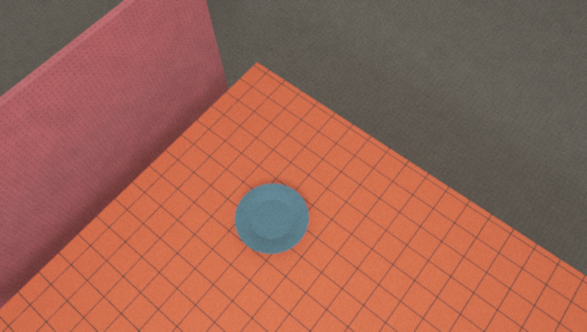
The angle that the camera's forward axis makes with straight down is 26°.
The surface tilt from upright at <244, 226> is 76°.
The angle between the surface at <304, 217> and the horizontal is 12°.
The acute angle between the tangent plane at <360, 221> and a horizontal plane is 0°.
